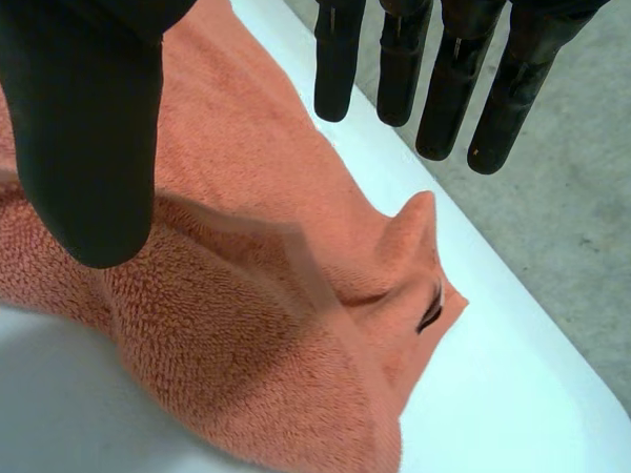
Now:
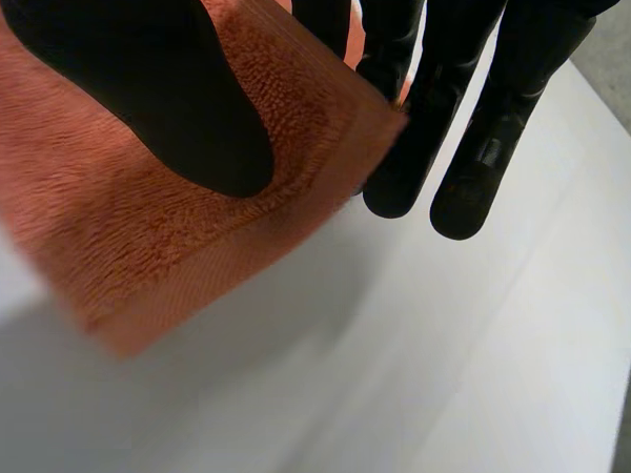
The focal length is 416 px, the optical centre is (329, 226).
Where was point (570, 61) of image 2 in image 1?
[528, 292]
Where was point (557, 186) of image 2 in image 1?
[574, 466]
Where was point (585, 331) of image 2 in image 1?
out of view
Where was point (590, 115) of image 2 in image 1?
[560, 352]
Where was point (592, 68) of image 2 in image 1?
[548, 301]
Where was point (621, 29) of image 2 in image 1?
[570, 272]
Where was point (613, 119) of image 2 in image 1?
[574, 350]
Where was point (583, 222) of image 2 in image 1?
out of view
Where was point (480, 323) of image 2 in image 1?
out of view
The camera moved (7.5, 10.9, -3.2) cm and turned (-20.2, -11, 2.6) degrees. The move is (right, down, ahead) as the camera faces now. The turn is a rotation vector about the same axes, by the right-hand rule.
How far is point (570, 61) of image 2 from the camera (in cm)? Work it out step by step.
Match in image 1: (528, 292)
Lens distortion: small
Without the rotation = (528, 292) rotated by (20.2, 11, -2.6) degrees = (641, 130)
Disparity in x = 641 - 570 = 71 px
Pixels from centre = 641 - 329 = 312 px
Depth = (focal length * move right - pixels from centre * move ahead) / disparity = (416 * 7.5 - 312 * (-3.2)) / 71 = (3120 - (-998.4)) / 71 = 4118.4 / 71 = 58.0 cm
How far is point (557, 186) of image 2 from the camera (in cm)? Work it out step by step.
Match in image 1: (574, 466)
Lens distortion: small
Without the rotation = (574, 466) rotated by (20.2, 11, -2.6) degrees = (662, 304)
Disparity in y = 304 - 186 = 118 px
Pixels from centre = 304 - 226 = 78 px
Depth = (focal length * move down - pixels from centre * move ahead) / disparity = (416 * 10.9 - 78 * (-3.2)) / 118 = (4534.4 - (-249.6)) / 118 = 4784 / 118 = 40.5 cm
